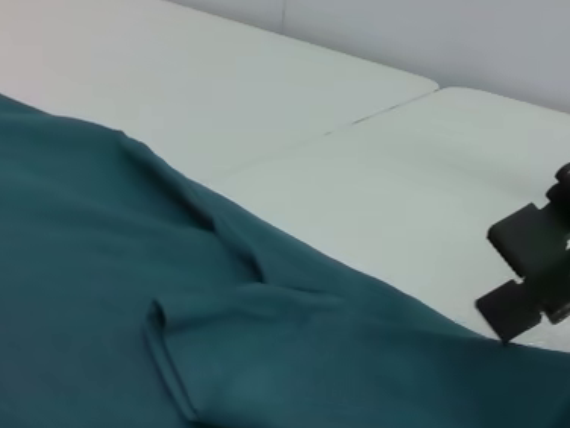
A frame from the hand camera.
| point (399, 249) or point (266, 424) nearer camera | point (266, 424) |
| range point (115, 305) to point (231, 81) (meters) | 0.401 |
| lens-to-point (115, 305) distance (meters) | 0.429 |
| point (266, 424) / point (26, 240) distance (meters) | 0.184 |
| depth at point (68, 211) (meters) | 0.514 |
| point (399, 352) depth (from camera) (meters) | 0.418 |
| measured depth of point (231, 81) (meters) | 0.796 |
| point (26, 240) camera distance (meters) | 0.477 |
